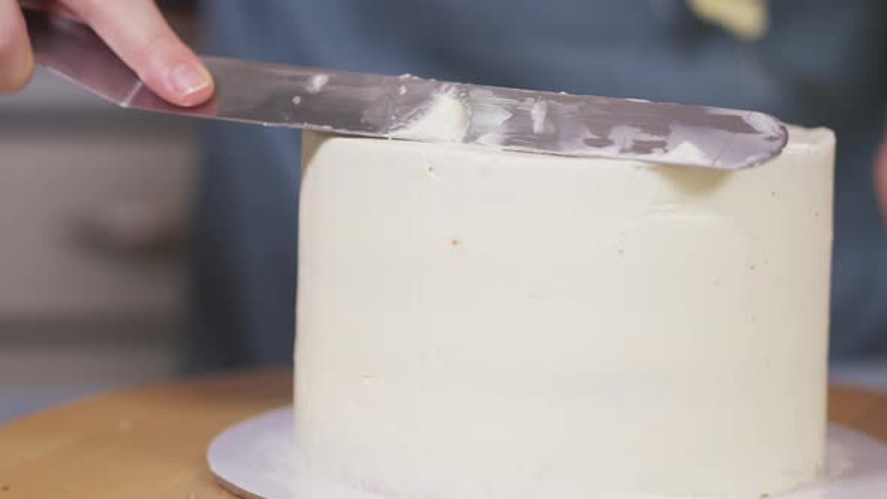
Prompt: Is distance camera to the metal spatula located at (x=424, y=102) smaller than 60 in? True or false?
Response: True.

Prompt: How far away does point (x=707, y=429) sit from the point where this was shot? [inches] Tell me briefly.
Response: Along the camera's viewing axis, point (x=707, y=429) is 25.8 in out.

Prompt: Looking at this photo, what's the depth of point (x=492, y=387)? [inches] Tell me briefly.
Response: The distance from the camera to point (x=492, y=387) is 25.7 in.

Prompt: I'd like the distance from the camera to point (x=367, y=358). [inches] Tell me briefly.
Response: The distance from the camera to point (x=367, y=358) is 26.5 in.

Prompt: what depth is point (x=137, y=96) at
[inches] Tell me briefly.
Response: In this image, the depth of point (x=137, y=96) is roughly 28.7 in.

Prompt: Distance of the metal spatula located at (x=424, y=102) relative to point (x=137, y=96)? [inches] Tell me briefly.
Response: distance from point (x=137, y=96) to the metal spatula located at (x=424, y=102) is roughly 4.7 in

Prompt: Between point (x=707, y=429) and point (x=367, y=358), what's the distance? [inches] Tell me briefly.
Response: The Euclidean distance from point (x=707, y=429) to point (x=367, y=358) measures 4.3 in.

